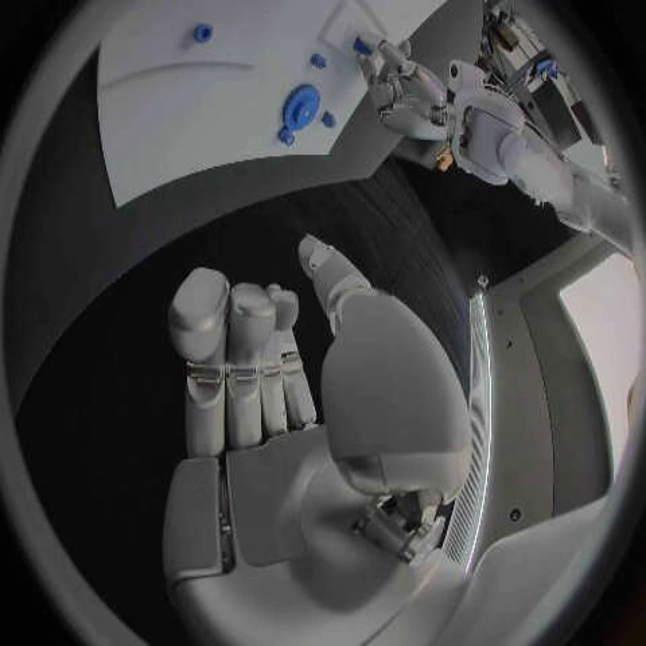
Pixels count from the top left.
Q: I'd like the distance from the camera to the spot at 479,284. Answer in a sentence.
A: From where the picture was taken, the spot at 479,284 is about 217 cm away.
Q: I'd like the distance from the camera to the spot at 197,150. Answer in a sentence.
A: From where the picture was taken, the spot at 197,150 is about 14 cm away.
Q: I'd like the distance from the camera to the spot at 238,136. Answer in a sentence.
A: From where the picture was taken, the spot at 238,136 is about 17 cm away.
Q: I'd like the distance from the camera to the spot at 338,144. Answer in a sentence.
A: From where the picture was taken, the spot at 338,144 is about 33 cm away.
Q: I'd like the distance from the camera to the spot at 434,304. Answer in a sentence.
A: From where the picture was taken, the spot at 434,304 is about 134 cm away.
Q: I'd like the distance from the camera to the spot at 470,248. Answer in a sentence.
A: From where the picture was taken, the spot at 470,248 is about 209 cm away.
